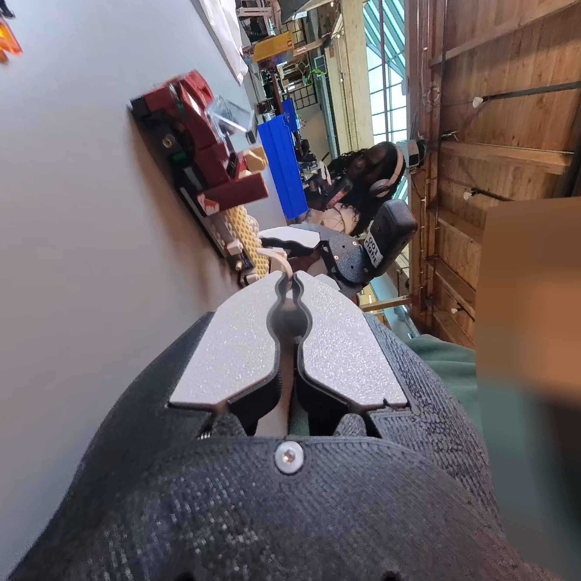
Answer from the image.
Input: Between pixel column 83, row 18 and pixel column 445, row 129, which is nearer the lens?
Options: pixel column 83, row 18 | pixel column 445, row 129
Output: pixel column 83, row 18
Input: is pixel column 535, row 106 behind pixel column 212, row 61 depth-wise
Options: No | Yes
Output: Yes
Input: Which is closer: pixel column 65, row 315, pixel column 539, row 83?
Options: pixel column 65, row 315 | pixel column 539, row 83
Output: pixel column 65, row 315
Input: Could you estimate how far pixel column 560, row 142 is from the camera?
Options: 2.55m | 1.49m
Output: 2.55m
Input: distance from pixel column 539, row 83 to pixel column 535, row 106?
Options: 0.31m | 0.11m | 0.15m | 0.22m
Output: 0.22m
